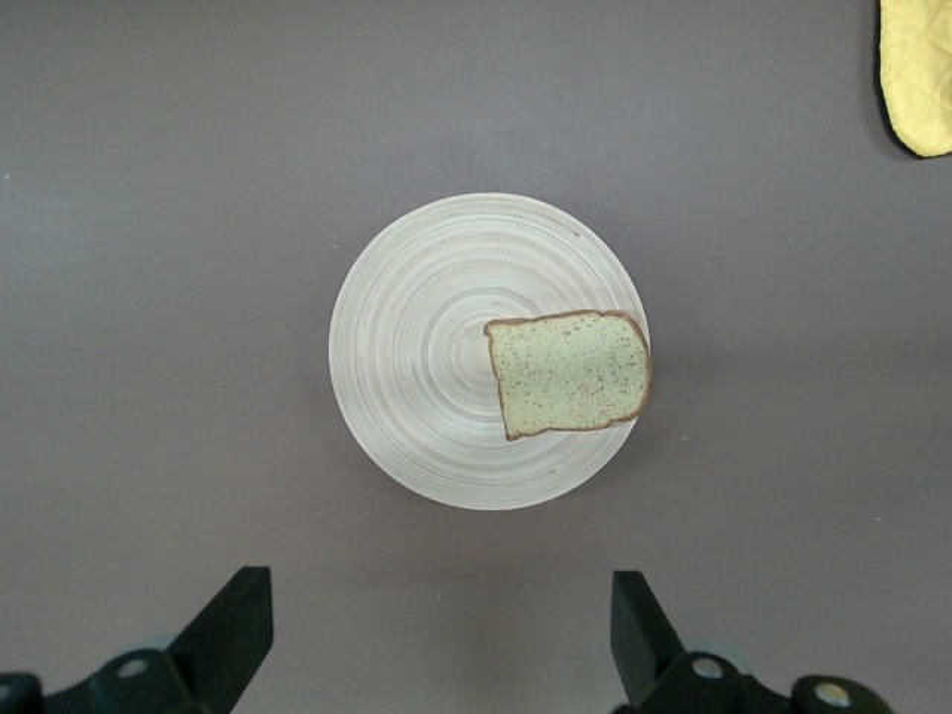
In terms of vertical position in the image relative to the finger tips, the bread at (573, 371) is further up.
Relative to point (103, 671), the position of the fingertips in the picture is higher.
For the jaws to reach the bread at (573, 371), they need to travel 93 mm right, 24 mm up and 362 mm forward.
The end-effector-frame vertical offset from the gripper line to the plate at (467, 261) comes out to 124 mm up.
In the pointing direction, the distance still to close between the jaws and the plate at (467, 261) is 381 mm.
